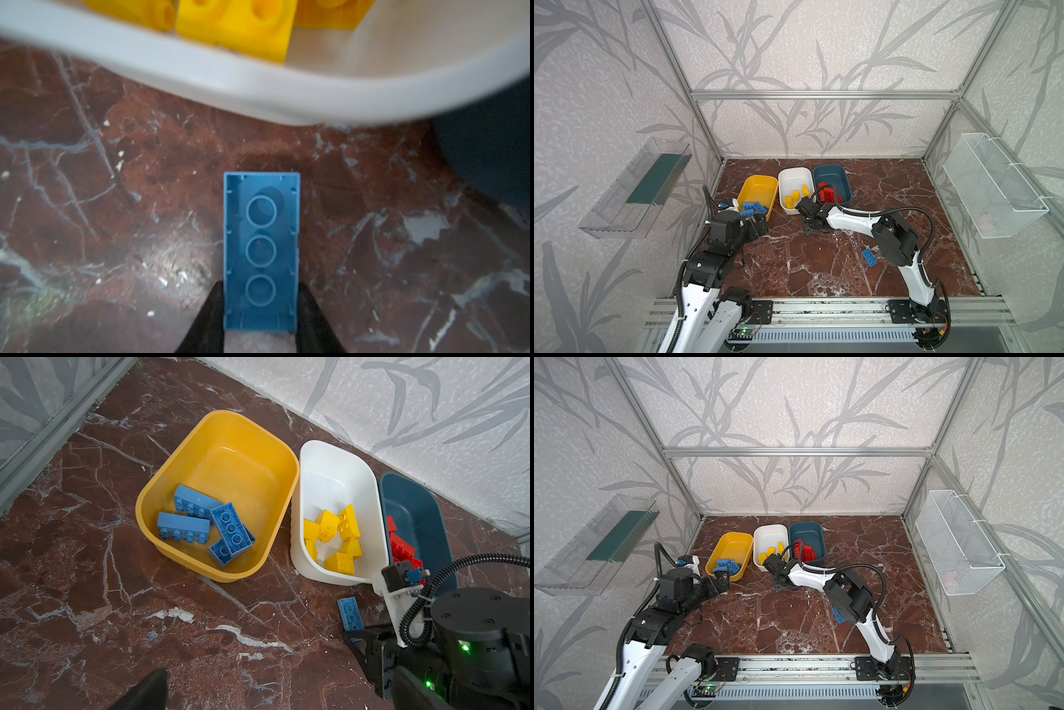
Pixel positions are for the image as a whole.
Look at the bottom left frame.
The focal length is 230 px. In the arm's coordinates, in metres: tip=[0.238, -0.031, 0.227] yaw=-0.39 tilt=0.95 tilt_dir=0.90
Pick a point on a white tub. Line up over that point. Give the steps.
White tub: at (335, 467)
Spot straight below the gripper: (211, 672)
Gap right in the picture ≈ 0.202 m
Gap up in the picture ≈ 0.349 m
Picture right, in the arm's axes = (cos(yaw), sin(yaw)) = (cos(-0.39), sin(-0.39)) = (0.925, -0.380)
Picture up, in the arm's axes = (-sin(yaw), cos(yaw)) = (0.380, 0.925)
Move = gap right · picture right + gap up · picture up = 0.202 · (0.925, -0.380) + 0.349 · (0.380, 0.925) = (0.319, 0.246) m
New position = tip + move = (0.238, -0.031) + (0.319, 0.246) = (0.557, 0.215) m
Distance to move = √(0.319² + 0.246²) = 0.403 m
Lined up to begin with (within 0.02 m)? 0.403 ≥ 0.02, so no
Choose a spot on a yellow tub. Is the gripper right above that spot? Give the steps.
Yellow tub: at (237, 467)
Spot straight below the gripper: (211, 672)
Gap right in the picture ≈ 0.008 m
Gap up in the picture ≈ 0.306 m
Picture right, in the arm's axes = (cos(yaw), sin(yaw)) = (cos(-0.39), sin(-0.39)) = (0.925, -0.380)
Picture up, in the arm's axes = (-sin(yaw), cos(yaw)) = (0.380, 0.925)
Move = gap right · picture right + gap up · picture up = 0.008 · (0.925, -0.380) + 0.306 · (0.380, 0.925) = (0.124, 0.280) m
New position = tip + move = (0.238, -0.031) + (0.124, 0.280) = (0.362, 0.249) m
Distance to move = √(0.124² + 0.280²) = 0.306 m
Lined up (within 0.02 m)? 0.306 ≥ 0.02, so no
